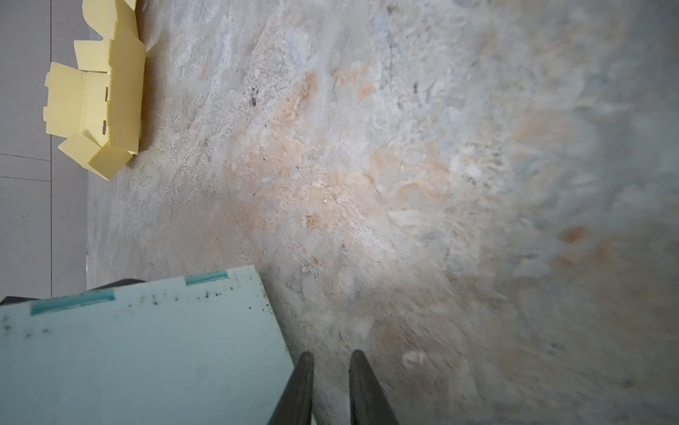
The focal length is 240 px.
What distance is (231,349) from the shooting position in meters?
0.10

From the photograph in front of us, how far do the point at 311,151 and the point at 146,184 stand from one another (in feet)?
0.78

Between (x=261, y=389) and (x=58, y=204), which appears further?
(x=58, y=204)

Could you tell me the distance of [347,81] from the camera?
4.25 inches

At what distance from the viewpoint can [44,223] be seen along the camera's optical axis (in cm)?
47.8

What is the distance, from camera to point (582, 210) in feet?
0.21

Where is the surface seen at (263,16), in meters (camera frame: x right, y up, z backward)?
(-0.038, 0.118, -0.142)

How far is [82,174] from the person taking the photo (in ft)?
1.65

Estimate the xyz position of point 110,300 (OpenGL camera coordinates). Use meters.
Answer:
(-0.082, -0.025, -0.090)

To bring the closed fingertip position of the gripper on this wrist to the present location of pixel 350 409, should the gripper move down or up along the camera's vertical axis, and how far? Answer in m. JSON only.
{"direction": "down", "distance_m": 0.019}

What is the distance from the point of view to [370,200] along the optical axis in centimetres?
10.2

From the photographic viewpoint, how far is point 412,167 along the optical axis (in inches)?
3.57

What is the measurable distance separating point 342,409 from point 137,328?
3.62 inches

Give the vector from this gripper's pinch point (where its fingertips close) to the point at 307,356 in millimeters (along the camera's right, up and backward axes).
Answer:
(-6, 5, 3)

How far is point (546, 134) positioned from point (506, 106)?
0.01 m

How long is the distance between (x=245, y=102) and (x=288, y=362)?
145mm

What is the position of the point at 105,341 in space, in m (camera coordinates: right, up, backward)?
(-0.077, -0.036, -0.082)

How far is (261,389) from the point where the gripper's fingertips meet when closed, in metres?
0.03

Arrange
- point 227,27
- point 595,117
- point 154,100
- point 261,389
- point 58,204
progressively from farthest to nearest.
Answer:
point 58,204
point 154,100
point 227,27
point 261,389
point 595,117

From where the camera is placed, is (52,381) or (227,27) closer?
(52,381)

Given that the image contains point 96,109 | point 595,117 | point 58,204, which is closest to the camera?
point 595,117

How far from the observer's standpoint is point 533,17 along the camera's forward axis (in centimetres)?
7.0

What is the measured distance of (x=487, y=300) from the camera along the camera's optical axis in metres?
0.08

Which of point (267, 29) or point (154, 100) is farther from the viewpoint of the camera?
point (154, 100)

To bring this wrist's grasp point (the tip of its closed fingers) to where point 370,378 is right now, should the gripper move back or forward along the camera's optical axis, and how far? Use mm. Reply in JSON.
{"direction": "back", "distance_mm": 17}

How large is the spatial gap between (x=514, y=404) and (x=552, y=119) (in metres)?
0.08

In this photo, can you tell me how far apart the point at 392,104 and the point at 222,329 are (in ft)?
0.37
